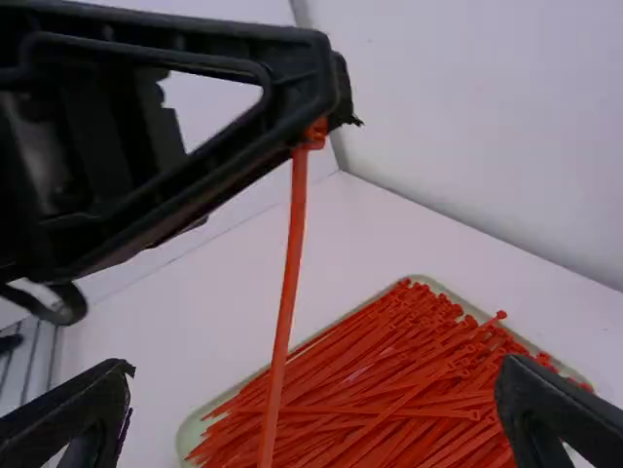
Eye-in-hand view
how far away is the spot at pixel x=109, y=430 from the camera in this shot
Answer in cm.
8.7 cm
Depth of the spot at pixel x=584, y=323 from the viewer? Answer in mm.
415 mm
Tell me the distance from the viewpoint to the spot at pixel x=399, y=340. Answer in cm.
44.2 cm
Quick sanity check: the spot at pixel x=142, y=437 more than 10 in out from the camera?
yes
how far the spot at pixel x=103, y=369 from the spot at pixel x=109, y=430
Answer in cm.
1.4 cm
